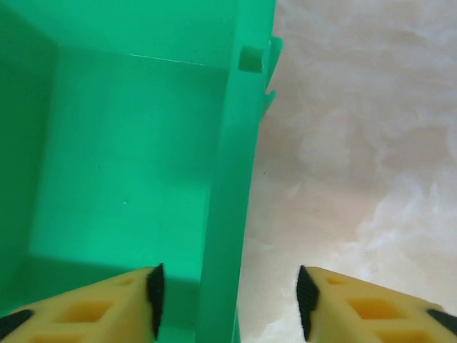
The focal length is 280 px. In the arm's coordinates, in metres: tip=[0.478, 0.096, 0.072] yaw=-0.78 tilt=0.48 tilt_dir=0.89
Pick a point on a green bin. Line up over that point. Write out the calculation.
Green bin: pixel (136, 101)
Where the gripper would land: (230, 280)
Offset right in the picture ≈ -0.053 m
Offset up in the picture ≈ 0.077 m
Picture right, in the arm's axes = (cos(yaw), sin(yaw)) = (cos(-0.78), sin(-0.78)) = (0.711, -0.703)
Picture up, in the arm's axes = (-sin(yaw), cos(yaw)) = (0.703, 0.711)
Move = offset right · picture right + offset up · picture up = -0.053 · (0.711, -0.703) + 0.077 · (0.703, 0.711) = (0.016, 0.092) m
Goal = tip + move = (0.478, 0.096) + (0.016, 0.092) = (0.494, 0.188) m
Distance to move = √(0.016² + 0.092²) = 0.093 m
Lined up before moving (within 0.02 m)? 0.093 ≥ 0.02, so no
